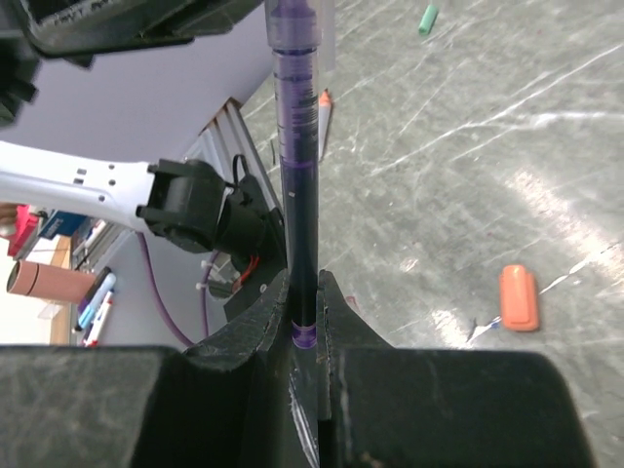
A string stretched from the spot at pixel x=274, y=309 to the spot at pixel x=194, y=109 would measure 63.5 cm.
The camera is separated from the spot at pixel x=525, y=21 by 35.5 cm.
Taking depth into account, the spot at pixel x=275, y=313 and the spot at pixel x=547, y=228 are 26.5 cm apart.
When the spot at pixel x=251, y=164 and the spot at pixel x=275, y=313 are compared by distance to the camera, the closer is the spot at pixel x=275, y=313.
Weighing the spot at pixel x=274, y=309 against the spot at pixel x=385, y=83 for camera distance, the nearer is the spot at pixel x=274, y=309.
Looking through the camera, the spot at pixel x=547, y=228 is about 28.7 cm away.
